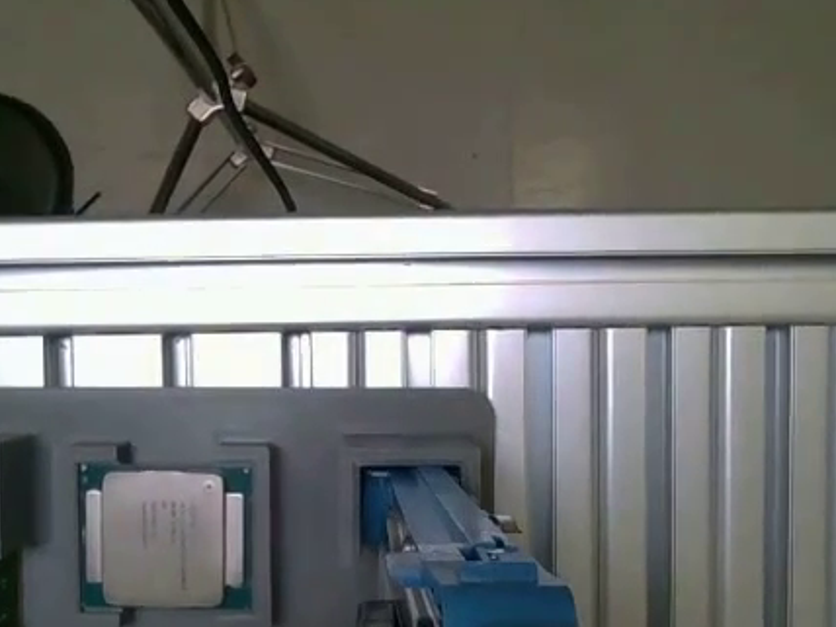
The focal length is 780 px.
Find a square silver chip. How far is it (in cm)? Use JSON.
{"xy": [163, 516], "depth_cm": 23.4}
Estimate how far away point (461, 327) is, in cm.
25.7
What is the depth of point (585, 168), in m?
1.053
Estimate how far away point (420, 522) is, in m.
0.176
